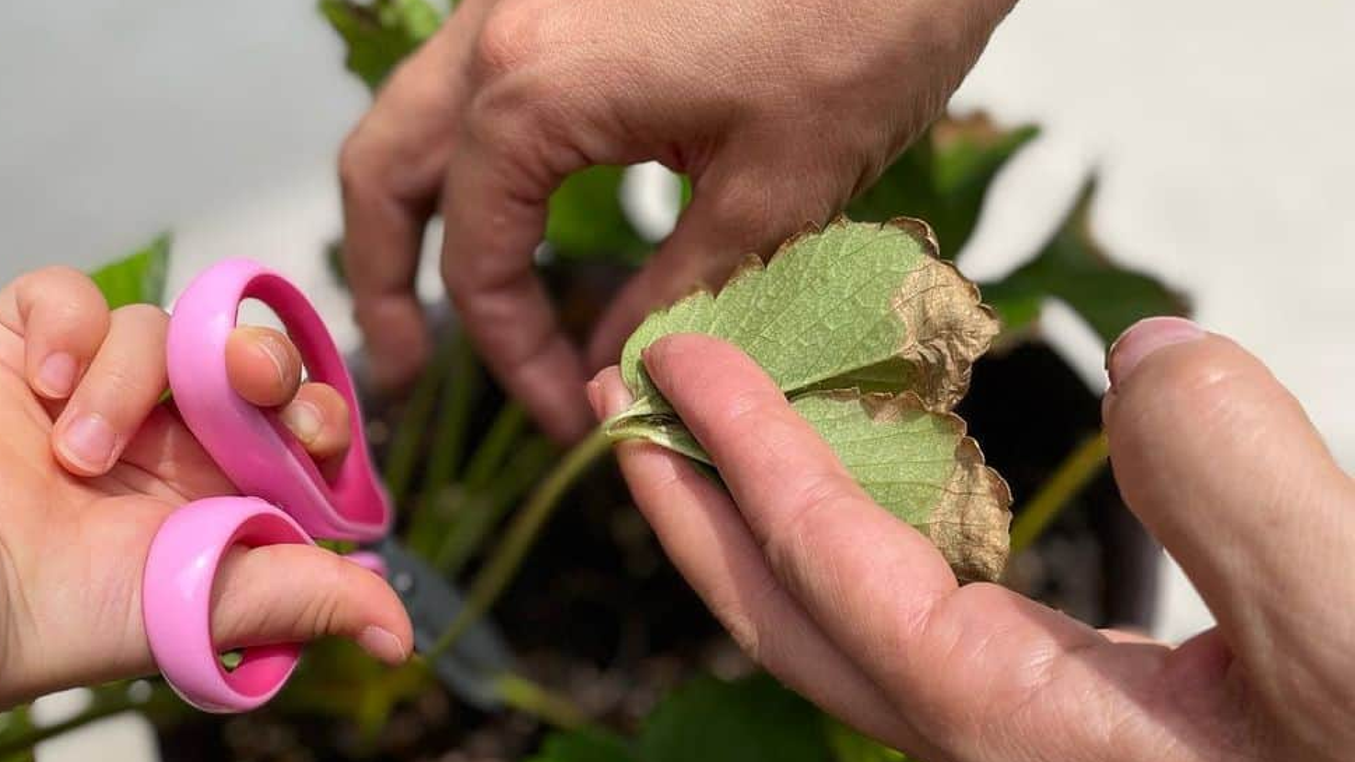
Set the gripper width for the leaf with brown edges at pixel (856,372): how wide is it?
A) 60 mm B) 231 mm C) 118 mm
Answer: A
Depth reading at the pink scissors?
A) 477 mm B) 266 mm
Answer: A
Could you estimate how far the leaf with brown edges at pixel (856,372) is from the camera?
A) 452 mm B) 894 mm C) 3502 mm D) 1770 mm
Answer: A
Quick check: how far is the pink scissors at pixel (256,471) from the leaf with brown edges at pixel (856,372)?
A) 257 mm B) 171 mm C) 386 mm D) 114 mm
Answer: D
